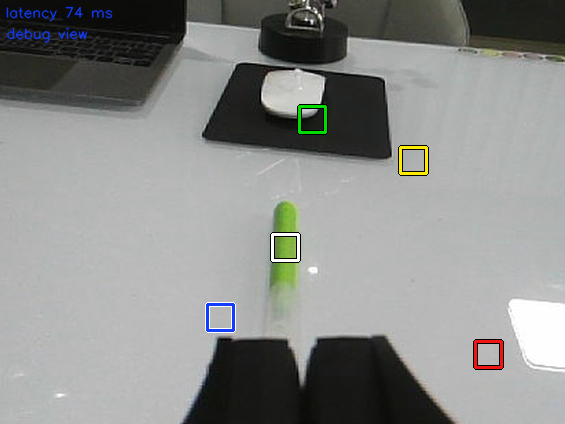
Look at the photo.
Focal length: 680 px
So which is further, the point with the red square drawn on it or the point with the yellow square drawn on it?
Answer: the point with the yellow square drawn on it
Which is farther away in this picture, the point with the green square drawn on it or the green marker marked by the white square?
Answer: the point with the green square drawn on it
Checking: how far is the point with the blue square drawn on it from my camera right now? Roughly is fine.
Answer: 15 in
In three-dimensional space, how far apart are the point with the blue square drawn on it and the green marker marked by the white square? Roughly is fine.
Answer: 3 in
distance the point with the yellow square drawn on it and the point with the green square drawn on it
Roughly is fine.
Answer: 4 in
